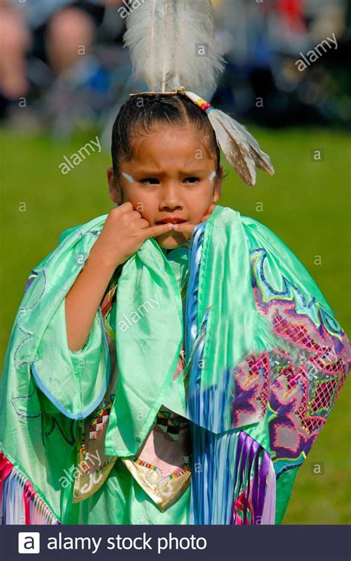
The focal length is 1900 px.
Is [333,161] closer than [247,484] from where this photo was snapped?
No

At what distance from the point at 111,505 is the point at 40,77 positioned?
22762 millimetres

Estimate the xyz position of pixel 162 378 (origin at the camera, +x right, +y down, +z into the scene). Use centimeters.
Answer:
(-4, 29, 565)

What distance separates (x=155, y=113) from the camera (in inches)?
227

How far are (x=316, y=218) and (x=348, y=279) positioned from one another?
413 cm

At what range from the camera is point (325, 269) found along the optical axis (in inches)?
682

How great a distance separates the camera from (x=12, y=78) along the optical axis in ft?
93.7

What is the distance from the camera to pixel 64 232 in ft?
21.4

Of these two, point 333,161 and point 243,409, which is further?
point 333,161

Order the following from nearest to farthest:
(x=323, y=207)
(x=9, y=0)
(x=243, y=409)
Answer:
1. (x=243, y=409)
2. (x=323, y=207)
3. (x=9, y=0)

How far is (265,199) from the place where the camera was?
22328 mm

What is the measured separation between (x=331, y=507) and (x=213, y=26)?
12.3 ft

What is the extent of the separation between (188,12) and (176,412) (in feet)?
4.46

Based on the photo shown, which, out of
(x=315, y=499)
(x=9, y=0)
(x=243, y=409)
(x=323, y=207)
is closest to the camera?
(x=243, y=409)

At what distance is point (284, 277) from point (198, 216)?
33 centimetres

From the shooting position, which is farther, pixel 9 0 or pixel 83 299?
pixel 9 0

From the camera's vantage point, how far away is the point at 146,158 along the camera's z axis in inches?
224

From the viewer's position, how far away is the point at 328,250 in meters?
18.7

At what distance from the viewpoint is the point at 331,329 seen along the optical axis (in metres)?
5.85

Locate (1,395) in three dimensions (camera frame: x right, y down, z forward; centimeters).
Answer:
(-55, 36, 602)

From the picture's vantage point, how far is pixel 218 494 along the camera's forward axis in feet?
18.6

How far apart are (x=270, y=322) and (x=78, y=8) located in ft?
73.4

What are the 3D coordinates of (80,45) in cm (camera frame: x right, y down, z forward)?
(-134, -331, 2680)
